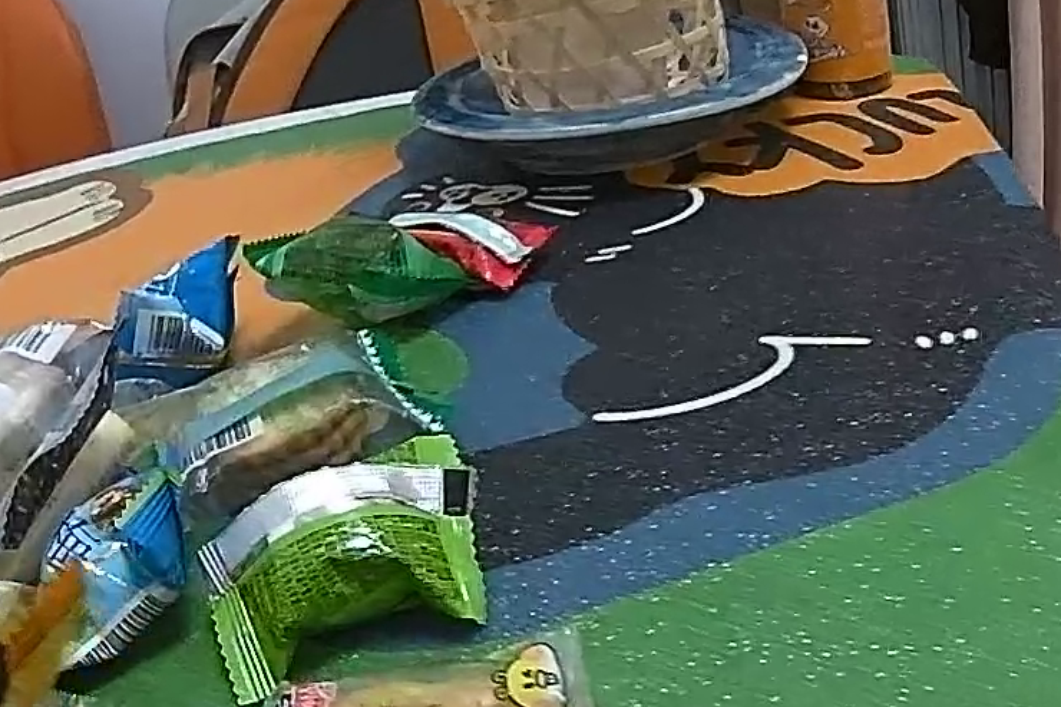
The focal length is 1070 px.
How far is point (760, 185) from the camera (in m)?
0.368
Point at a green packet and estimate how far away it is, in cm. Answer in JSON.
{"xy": [337, 547], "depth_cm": 20.7}
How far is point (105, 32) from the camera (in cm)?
115.0
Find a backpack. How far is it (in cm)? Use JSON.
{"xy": [353, 23], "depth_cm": 79.6}
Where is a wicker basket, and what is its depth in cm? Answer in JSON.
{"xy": [624, 23], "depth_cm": 36.8}
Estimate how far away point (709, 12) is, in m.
0.387
